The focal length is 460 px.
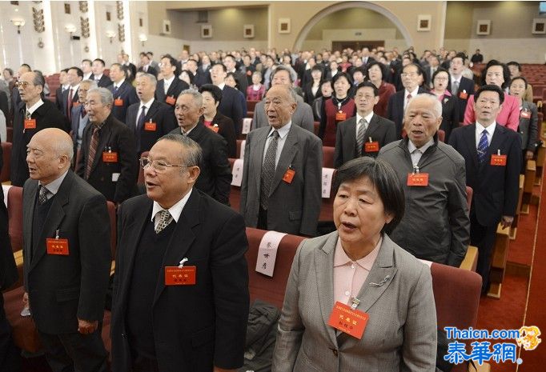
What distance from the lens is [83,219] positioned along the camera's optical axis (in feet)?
6.89

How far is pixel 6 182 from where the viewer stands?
16.4 ft

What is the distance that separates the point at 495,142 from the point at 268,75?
6.86 m

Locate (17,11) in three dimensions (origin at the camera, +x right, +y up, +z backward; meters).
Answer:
(-7.76, 5.30, -13.88)

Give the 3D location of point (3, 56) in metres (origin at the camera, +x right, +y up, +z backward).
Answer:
(-7.98, 3.84, -13.55)

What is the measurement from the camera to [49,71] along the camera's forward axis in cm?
1549

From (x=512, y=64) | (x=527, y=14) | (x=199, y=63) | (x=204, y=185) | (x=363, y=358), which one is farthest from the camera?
(x=527, y=14)

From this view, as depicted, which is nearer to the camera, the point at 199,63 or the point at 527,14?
the point at 199,63

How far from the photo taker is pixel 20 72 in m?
6.88

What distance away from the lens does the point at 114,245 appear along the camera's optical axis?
3107 mm

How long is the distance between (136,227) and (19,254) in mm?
1965

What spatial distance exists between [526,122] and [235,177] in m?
3.17

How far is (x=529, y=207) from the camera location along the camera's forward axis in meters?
5.13

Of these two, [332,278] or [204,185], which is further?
[204,185]

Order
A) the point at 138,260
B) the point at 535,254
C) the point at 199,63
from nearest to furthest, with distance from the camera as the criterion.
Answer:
1. the point at 138,260
2. the point at 535,254
3. the point at 199,63

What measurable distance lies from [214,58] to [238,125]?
7.70m

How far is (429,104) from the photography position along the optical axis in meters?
2.45

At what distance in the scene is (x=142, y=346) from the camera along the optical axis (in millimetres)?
1735

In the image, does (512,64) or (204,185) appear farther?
(512,64)

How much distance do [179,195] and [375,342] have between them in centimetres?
88

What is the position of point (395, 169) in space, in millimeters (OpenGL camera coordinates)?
(663, 91, -2469)

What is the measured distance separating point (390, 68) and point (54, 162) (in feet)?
30.1

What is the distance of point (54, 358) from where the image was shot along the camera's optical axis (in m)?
2.39
